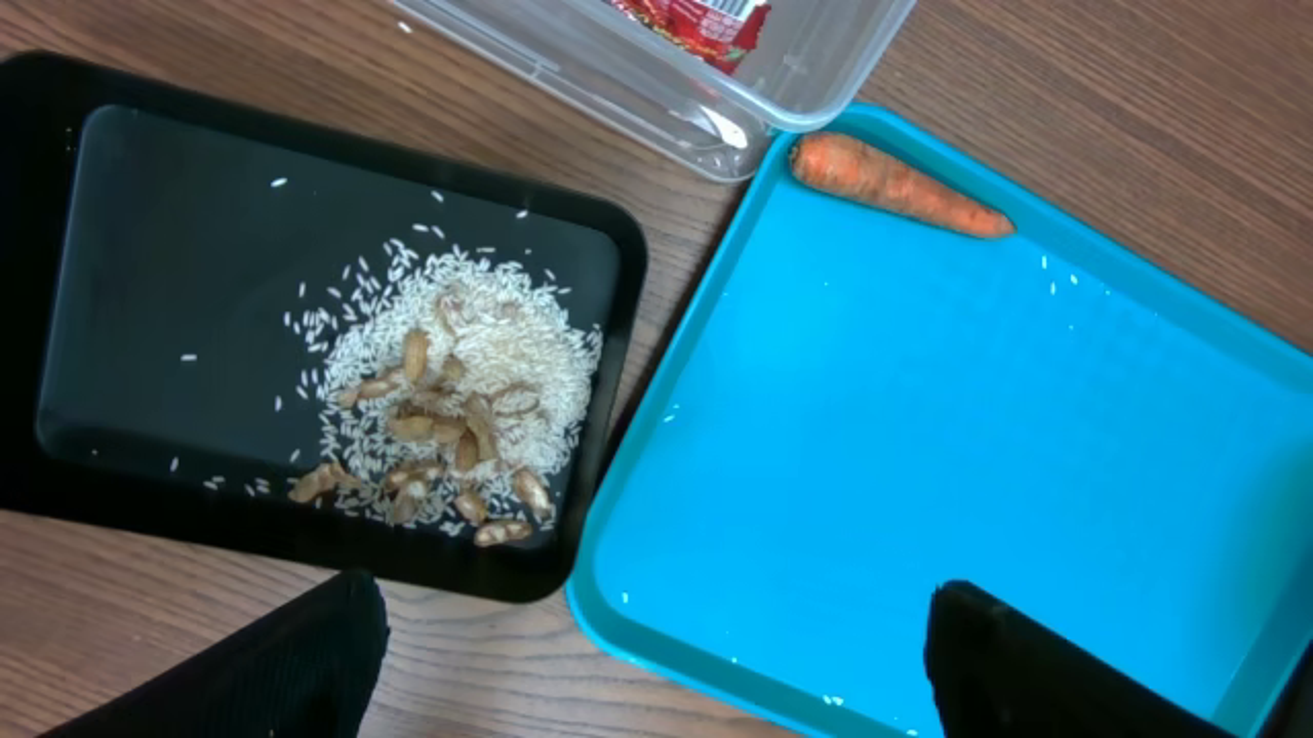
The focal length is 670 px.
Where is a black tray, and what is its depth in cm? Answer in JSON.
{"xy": [120, 238], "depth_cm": 30.1}
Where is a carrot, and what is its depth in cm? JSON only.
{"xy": [850, 171], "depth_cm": 30.7}
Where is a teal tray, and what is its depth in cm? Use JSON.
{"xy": [950, 406], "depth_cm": 35.5}
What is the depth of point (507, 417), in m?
0.319
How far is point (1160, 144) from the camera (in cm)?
35.2
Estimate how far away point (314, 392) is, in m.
0.318
